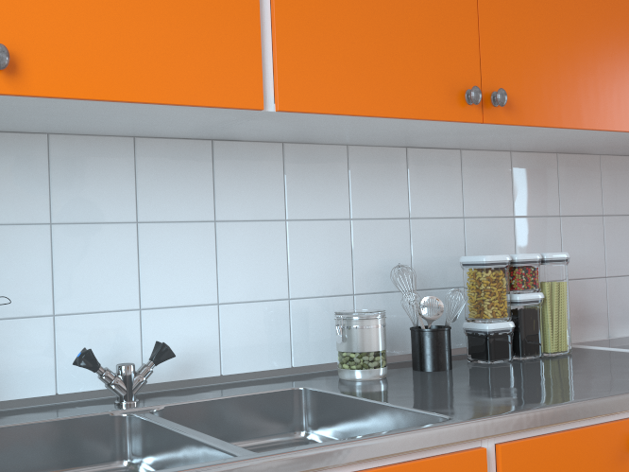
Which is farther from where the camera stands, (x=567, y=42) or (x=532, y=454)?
(x=567, y=42)

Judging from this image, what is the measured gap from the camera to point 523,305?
2.10 metres

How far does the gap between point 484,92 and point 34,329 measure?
1077 millimetres

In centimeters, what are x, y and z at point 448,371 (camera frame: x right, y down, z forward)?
(31, 31, 194)

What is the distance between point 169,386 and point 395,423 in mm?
531

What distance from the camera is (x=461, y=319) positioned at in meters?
2.27

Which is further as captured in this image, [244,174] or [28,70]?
[244,174]

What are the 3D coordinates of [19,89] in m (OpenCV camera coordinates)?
(-0.47, -0.23, 1.30)

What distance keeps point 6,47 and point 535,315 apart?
1420 mm

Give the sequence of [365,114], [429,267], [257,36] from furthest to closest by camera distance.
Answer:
[429,267], [365,114], [257,36]

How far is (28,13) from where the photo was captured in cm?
131

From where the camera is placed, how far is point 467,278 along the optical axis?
2089 millimetres

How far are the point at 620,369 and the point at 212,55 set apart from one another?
1.12 metres

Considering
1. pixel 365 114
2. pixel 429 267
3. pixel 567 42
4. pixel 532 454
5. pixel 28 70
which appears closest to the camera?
pixel 28 70

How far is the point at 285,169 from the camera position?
1.99 m

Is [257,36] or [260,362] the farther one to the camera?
[260,362]

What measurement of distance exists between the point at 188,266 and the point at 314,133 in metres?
0.41

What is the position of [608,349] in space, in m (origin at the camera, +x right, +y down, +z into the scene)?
(0.78, 0.30, 2.28)

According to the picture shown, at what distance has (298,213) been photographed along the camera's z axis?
2001 millimetres

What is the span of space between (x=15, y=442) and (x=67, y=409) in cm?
15

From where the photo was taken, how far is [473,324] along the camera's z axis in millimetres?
2066

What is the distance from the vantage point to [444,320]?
223 cm

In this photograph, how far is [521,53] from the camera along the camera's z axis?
1918 millimetres
